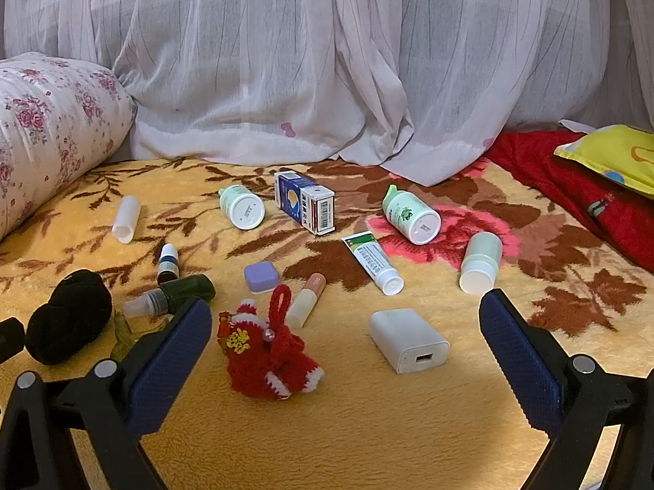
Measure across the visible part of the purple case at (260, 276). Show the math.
Real span ≈ 3.2 cm
Endpoints: (245, 281), (277, 272)
Span in pixels = sqrt((277 - 245)^2 + (281 - 272)^2) = 33 px
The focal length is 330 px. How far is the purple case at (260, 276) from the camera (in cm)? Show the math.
Depth = focal length * real span / span in pixels = 330 * 3.2 / 33 = 32.0 cm
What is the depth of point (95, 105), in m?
0.510
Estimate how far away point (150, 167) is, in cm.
63.4
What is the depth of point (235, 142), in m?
0.647
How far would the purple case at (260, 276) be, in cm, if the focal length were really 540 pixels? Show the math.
Depth = focal length * real span / span in pixels = 540 * 3.2 / 33 = 52.4 cm
